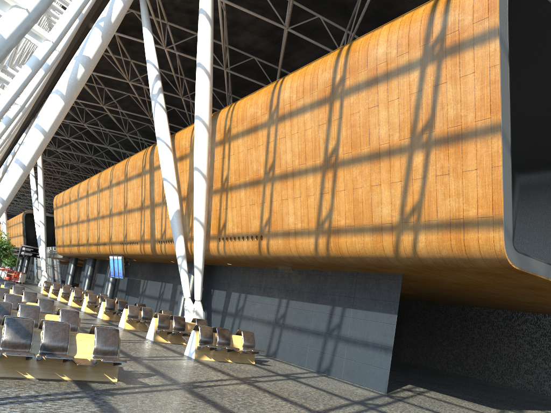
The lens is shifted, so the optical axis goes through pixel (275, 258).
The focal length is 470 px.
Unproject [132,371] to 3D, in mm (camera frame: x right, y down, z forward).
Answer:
(-2782, 2209, 9239)

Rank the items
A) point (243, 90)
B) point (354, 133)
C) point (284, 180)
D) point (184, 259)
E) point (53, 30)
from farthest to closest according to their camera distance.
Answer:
point (243, 90) → point (184, 259) → point (284, 180) → point (354, 133) → point (53, 30)

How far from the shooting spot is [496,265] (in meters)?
8.57

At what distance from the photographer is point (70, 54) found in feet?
90.8

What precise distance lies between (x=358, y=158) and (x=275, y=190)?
3.40m

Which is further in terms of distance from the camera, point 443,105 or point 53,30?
point 443,105

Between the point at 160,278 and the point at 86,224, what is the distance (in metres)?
9.79

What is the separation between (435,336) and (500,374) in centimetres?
364

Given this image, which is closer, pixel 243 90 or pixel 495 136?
pixel 495 136

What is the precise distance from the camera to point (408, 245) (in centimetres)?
985

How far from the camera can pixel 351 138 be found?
11.0 m

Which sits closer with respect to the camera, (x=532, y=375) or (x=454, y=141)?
(x=454, y=141)

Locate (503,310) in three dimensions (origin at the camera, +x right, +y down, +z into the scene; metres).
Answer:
(9.97, 2.30, 20.70)

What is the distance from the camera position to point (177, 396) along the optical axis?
302 inches

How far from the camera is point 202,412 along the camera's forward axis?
22.6ft

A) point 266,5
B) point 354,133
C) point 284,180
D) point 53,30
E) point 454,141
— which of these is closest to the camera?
point 53,30

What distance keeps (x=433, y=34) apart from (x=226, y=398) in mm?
7778

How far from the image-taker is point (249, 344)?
13.3 m

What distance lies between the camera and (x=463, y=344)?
21.9m

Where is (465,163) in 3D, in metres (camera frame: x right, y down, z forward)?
(3.47, -1.72, 8.67)

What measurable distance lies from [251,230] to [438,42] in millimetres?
7709

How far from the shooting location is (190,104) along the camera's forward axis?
41456 mm

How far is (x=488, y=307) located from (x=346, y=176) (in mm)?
10870
